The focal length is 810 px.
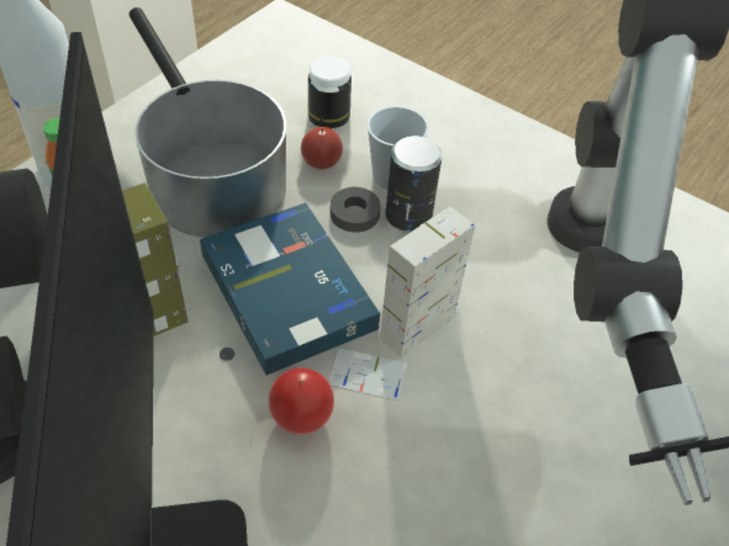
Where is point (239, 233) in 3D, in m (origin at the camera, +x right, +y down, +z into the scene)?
(-0.164, -0.052, 1.057)

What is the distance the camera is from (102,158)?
2.112ft

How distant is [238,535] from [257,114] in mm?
599

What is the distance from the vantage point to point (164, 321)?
97.8cm

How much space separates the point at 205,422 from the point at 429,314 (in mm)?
290

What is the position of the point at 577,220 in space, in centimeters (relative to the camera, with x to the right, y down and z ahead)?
(28.7, -7.1, 109.8)

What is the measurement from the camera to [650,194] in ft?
2.729

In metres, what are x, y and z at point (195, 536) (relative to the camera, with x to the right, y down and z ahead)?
(-0.174, 0.271, 0.822)

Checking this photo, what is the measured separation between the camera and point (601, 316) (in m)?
0.839

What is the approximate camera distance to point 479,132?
126.1 cm

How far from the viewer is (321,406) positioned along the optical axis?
874 mm

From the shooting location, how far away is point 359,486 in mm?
877

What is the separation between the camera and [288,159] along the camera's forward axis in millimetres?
1203

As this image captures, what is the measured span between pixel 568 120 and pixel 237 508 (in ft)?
6.891

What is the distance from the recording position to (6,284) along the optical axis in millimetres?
710

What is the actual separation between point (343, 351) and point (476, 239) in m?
0.264
